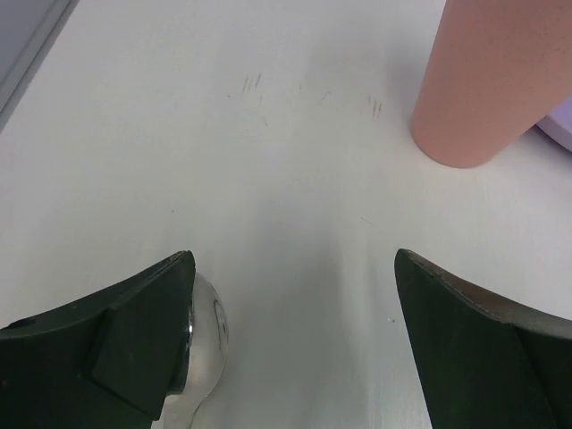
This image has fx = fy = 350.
The lateral offset of the purple plate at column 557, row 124 from the gripper fingertips is 16.2 cm right.
